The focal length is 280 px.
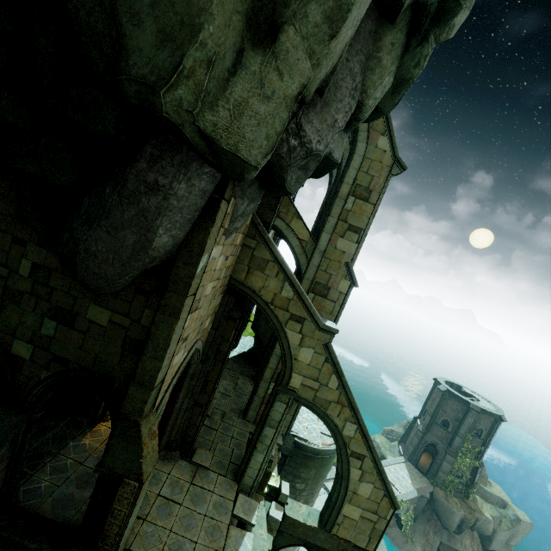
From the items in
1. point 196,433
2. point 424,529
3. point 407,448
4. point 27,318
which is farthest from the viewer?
point 407,448

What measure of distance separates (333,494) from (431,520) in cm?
2720

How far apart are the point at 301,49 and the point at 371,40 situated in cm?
341

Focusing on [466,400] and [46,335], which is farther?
[466,400]

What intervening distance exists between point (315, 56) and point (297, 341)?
852 cm

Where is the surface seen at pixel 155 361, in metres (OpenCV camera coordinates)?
(-2.88, 2.06, 6.61)

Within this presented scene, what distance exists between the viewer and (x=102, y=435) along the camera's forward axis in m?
11.1

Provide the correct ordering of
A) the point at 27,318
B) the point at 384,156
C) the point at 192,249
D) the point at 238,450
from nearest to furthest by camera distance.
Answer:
1. the point at 192,249
2. the point at 27,318
3. the point at 238,450
4. the point at 384,156

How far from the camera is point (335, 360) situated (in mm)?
10391

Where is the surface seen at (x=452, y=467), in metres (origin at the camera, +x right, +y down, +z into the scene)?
(18.88, 20.54, 29.41)

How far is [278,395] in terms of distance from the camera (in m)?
10.6

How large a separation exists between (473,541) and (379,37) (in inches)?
1719

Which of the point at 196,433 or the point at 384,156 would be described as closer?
the point at 196,433

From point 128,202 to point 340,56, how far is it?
18.1ft

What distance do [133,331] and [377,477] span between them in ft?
35.4

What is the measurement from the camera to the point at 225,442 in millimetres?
13180

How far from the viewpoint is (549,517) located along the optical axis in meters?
54.9

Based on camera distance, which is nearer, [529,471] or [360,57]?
[360,57]

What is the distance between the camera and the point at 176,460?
1116cm

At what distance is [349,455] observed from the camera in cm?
1081

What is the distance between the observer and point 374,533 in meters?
11.1

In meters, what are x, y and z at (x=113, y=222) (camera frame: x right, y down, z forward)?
(-3.20, -1.04, 5.43)

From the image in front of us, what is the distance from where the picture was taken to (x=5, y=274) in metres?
6.73
